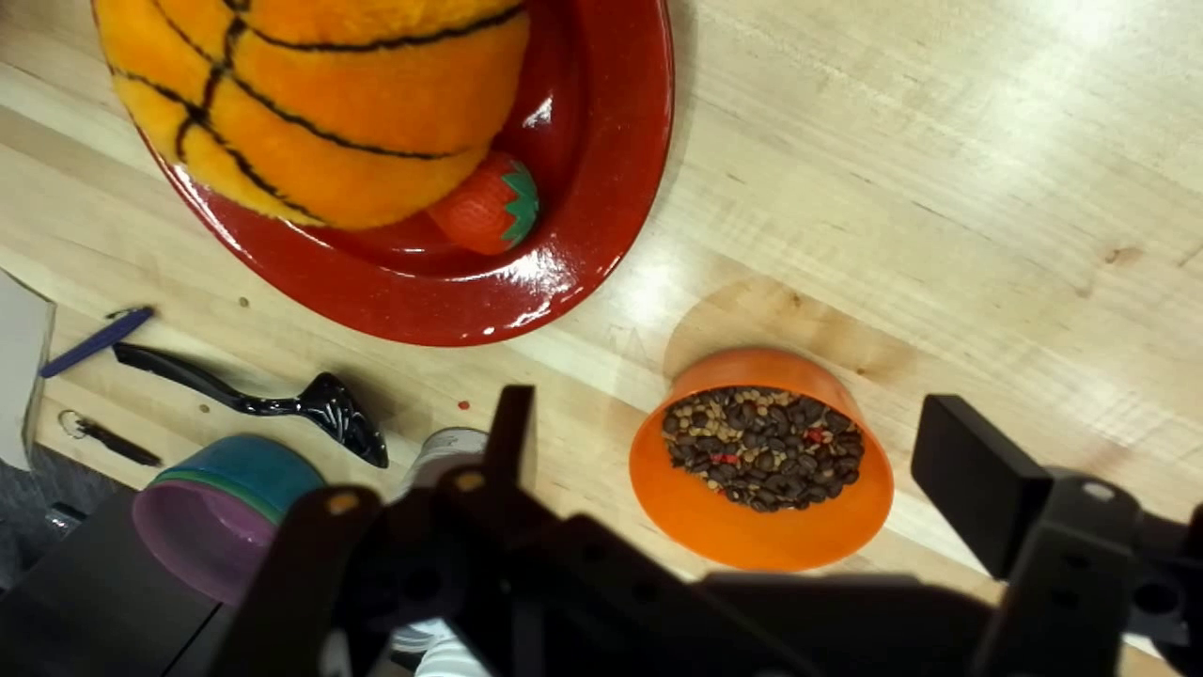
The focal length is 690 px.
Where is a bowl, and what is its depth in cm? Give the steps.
Location: (752, 541)
Edge pixels: (704, 556), (832, 376)
Apparent span = √((832 − 704)² + (556 − 376)²) = 221 px
Physical span ≈ 10.9 cm
Distance = focal length × physical span ÷ apparent span = 690 × 10.9 ÷ 221 = 34.0 cm
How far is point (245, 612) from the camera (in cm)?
8.3
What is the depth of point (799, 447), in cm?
31.6
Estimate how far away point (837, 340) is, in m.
0.32
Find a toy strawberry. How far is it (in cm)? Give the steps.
Location: (487, 204)
Edge pixels: (453, 244), (531, 175)
Apparent span = √((531 − 453)² + (244 − 175)²) = 104 px
Physical span ≈ 4.4 cm
Distance = focal length × physical span ÷ apparent span = 690 × 4.4 ÷ 104 = 29.2 cm
